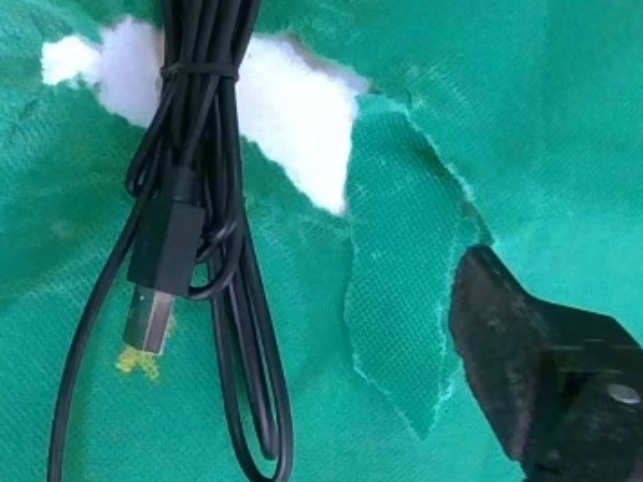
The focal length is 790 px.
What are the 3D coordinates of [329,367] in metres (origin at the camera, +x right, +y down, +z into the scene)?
(0.001, 0.030, 0.189)

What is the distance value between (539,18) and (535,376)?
0.12m

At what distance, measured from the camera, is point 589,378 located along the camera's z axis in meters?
0.12

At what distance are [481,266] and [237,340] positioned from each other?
0.171 ft

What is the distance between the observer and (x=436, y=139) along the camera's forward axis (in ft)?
0.66

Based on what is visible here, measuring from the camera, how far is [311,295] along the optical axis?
18.6 centimetres

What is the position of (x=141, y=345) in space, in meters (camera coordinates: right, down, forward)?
(-0.036, 0.021, 0.154)

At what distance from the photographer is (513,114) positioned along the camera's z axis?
0.693 feet

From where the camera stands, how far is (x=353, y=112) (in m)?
0.19

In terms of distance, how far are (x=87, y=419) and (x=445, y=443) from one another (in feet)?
0.30

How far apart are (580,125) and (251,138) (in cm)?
9.5

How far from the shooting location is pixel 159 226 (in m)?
0.15

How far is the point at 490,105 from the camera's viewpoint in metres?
0.21

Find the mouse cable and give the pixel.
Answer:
[197, 112]

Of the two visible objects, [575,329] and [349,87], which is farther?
[349,87]

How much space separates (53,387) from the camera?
0.15 m

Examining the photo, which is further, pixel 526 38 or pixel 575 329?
pixel 526 38

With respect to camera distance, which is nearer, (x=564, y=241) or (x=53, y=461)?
(x=53, y=461)
